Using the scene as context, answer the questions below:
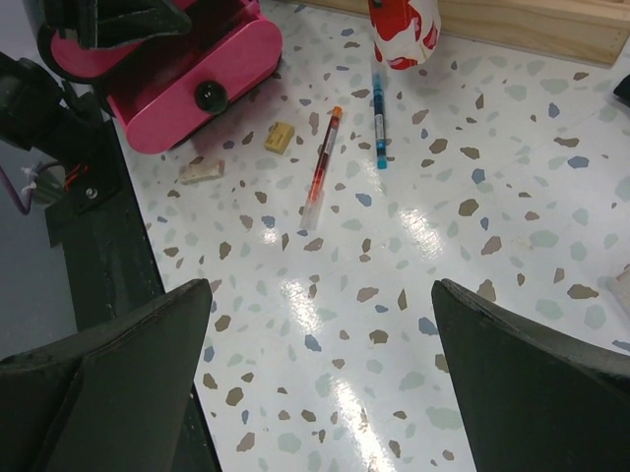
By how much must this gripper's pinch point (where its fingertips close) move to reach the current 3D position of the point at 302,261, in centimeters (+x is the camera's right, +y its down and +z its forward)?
(-1.8, 0.1, 23.2)

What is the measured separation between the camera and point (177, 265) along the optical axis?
1.396 feet

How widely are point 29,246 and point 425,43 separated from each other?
532mm

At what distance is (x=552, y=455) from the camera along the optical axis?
0.240 ft

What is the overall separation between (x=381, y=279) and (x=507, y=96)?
0.709ft

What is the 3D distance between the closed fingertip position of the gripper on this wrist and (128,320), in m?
0.069

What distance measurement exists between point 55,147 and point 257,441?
423 millimetres

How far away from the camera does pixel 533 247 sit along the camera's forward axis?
0.320 metres

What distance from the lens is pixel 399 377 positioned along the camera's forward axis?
0.320m

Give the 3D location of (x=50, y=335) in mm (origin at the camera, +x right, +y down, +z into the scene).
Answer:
(-313, 108, 441)

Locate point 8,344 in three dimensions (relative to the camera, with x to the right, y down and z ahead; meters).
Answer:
(-0.374, 0.122, 0.456)

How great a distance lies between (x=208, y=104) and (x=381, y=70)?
19.6 cm

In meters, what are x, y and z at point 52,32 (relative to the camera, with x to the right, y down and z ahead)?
(-0.230, -0.178, 0.326)

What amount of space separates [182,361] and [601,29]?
0.406 metres

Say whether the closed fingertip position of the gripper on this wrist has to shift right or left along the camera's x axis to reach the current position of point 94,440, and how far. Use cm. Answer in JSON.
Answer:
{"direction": "left", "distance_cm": 4.4}

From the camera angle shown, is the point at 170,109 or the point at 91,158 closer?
the point at 170,109

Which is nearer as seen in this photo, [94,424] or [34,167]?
[94,424]

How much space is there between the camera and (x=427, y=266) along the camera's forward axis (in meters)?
0.342

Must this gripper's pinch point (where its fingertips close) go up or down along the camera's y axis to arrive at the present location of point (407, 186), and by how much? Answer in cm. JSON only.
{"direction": "up", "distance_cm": 7.1}

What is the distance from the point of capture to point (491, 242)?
13.06 inches

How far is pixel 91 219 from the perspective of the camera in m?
0.484

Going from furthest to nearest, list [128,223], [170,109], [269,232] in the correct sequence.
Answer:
[128,223] → [269,232] → [170,109]

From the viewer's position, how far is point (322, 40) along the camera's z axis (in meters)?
0.469

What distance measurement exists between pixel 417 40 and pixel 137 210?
366 mm

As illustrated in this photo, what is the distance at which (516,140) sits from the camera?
1.163ft

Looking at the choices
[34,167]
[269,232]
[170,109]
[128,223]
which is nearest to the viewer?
[170,109]

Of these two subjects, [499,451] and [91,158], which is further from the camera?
[91,158]
